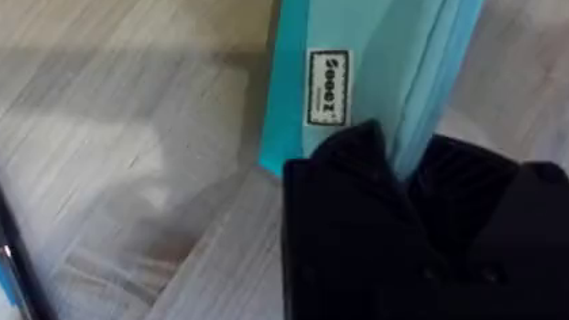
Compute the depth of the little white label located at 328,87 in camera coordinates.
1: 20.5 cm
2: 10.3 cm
1
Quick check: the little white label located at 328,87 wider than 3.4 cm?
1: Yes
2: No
2
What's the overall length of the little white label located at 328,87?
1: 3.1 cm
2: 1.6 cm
1
